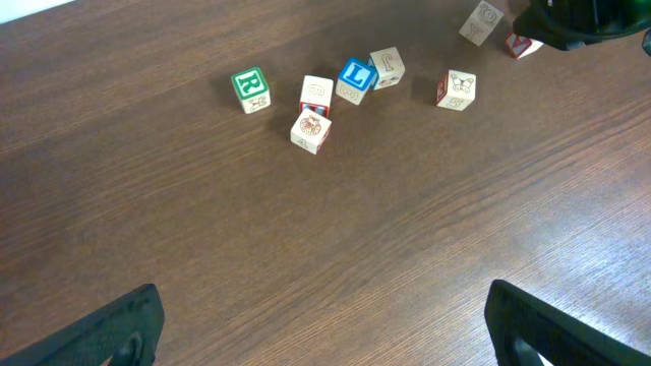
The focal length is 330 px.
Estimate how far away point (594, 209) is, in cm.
36.2
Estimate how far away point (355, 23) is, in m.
0.394
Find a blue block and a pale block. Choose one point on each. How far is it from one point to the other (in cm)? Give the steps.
Blue block: pixel (358, 75), depth: about 34.0 cm
Pale block: pixel (310, 130), depth: about 32.2 cm
Offset in the image plane: about 7.7 cm
Depth offset = 34.0 - 32.2 = 1.8 cm
Distance = sqrt(offset in the image plane^2 + depth offset^2) = sqrt(7.7^2 + 1.8^2) = 7.9 cm
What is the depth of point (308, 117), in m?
0.325
